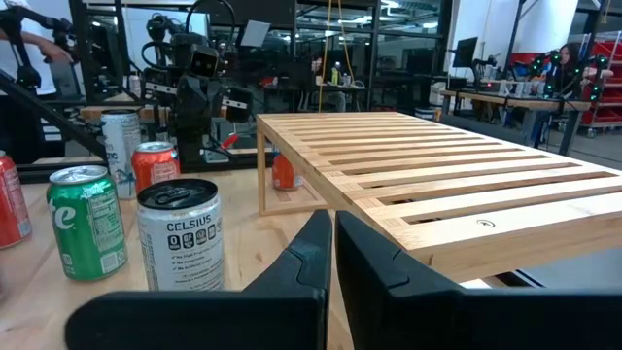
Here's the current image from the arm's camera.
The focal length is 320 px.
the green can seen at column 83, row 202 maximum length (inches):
5.1
